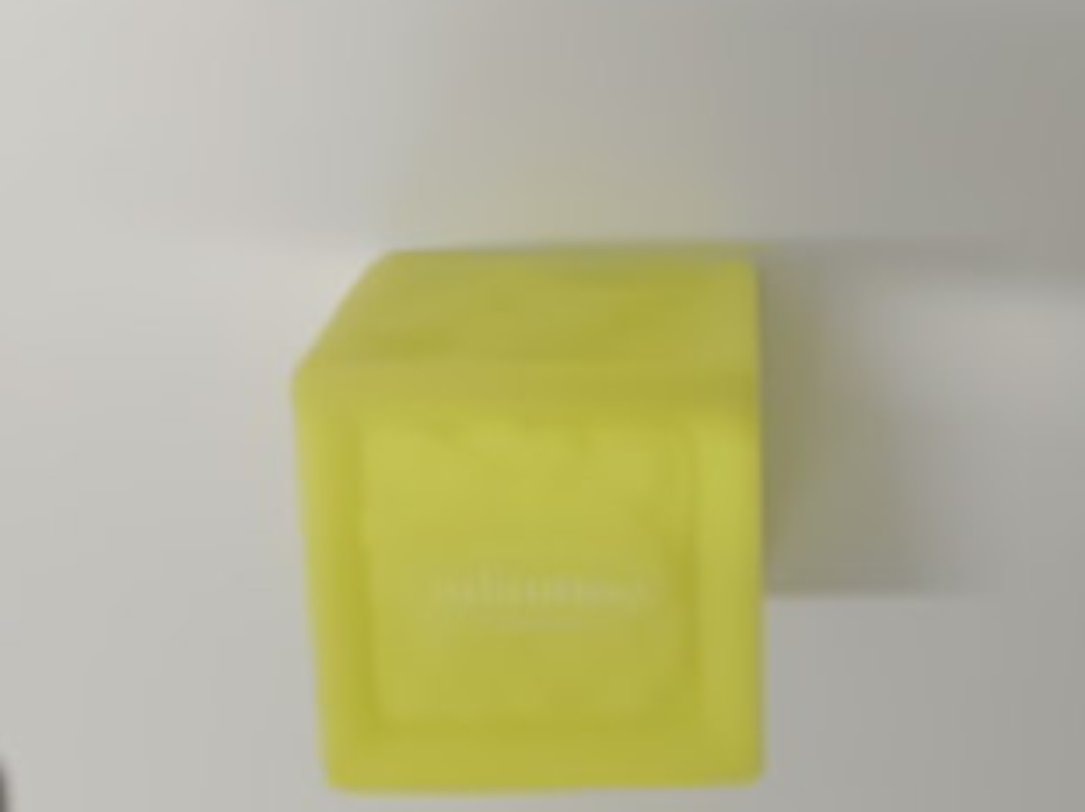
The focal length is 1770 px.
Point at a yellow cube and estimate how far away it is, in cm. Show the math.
Position in the image: (526, 425)
Edges: (304, 523), (759, 516)
Span in the image = √((759 - 304)² + (523 - 516)²) = 455 px
Actual span ≈ 5.2 cm
Distance = focal length × actual span / span in the image = 1770 × 5.2 / 455 = 20.2 cm
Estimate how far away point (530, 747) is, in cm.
21.0
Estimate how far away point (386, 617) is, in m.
0.207
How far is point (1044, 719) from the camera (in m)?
0.267
